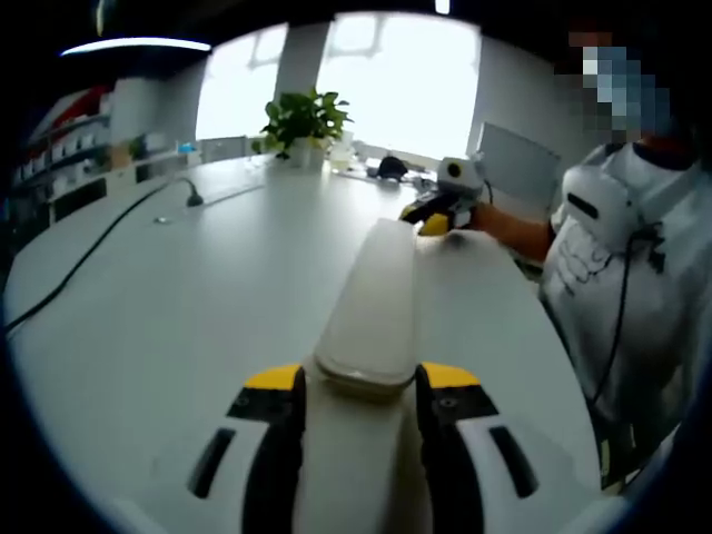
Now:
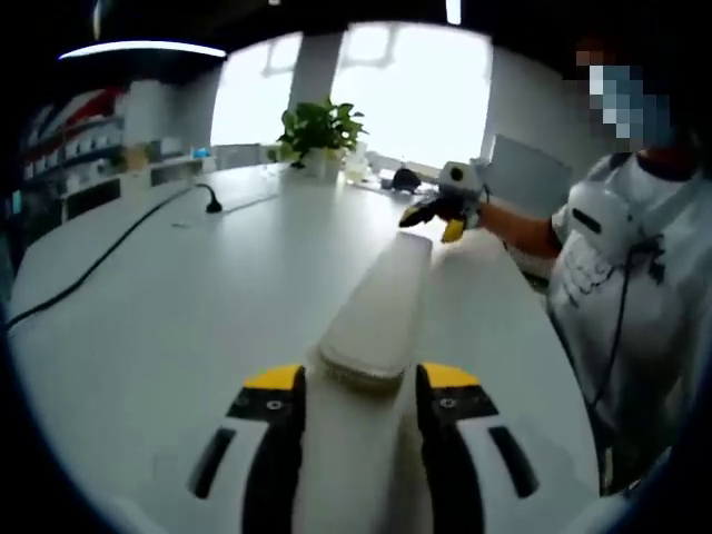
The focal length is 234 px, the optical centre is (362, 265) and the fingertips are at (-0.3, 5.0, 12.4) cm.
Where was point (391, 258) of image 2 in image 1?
[381, 249]
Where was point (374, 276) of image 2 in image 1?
[364, 268]
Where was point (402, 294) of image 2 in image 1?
[391, 288]
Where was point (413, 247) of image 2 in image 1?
[402, 237]
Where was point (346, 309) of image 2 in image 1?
[341, 307]
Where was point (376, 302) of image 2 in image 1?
[370, 298]
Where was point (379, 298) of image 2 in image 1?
[372, 293]
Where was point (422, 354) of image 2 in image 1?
[420, 353]
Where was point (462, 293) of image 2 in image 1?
[455, 287]
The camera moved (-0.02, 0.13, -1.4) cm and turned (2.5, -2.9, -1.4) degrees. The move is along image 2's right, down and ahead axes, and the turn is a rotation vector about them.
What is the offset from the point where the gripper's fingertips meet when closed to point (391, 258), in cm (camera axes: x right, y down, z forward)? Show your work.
In image 1: (381, 249)
Lens distortion: small
Corrected for the turn = (381, 249) rotated by (-2.5, 2.9, 1.4) degrees = (393, 260)
Disparity in x = 393 - 391 = 2 px, too small to triangulate
Depth by eye: about 24.9 cm
Right of the camera = (x - centre x) * depth / focal length = (391 - 362) * 24.9 / 234 = 3.1 cm
Down from the camera = (y - centre y) * depth / focal length = (258 - 265) * 24.9 / 234 = -0.7 cm
Offset = (right, down, depth) - fingertips = (3.1, -0.7, 24.9) - (-0.3, 5.0, 12.4) = (3.4, -5.7, 12.5) cm
Between the fingers? no
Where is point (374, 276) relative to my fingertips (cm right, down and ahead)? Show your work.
In image 1: (364, 268)
Lens distortion: small
Corrected for the turn = (364, 268) rotated by (-2.5, 2.9, 1.4) degrees = (376, 278)
Disparity in x = 376 - 374 = 2 px, too small to triangulate
Depth by eye: about 21.4 cm
Right of the camera = (x - centre x) * depth / focal length = (374 - 362) * 21.4 / 234 = 1.1 cm
Down from the camera = (y - centre y) * depth / focal length = (276 - 265) * 21.4 / 234 = 1.0 cm
Offset = (right, down, depth) - fingertips = (1.1, 1.0, 21.4) - (-0.3, 5.0, 12.4) = (1.4, -4.0, 9.0) cm
Between the fingers? no
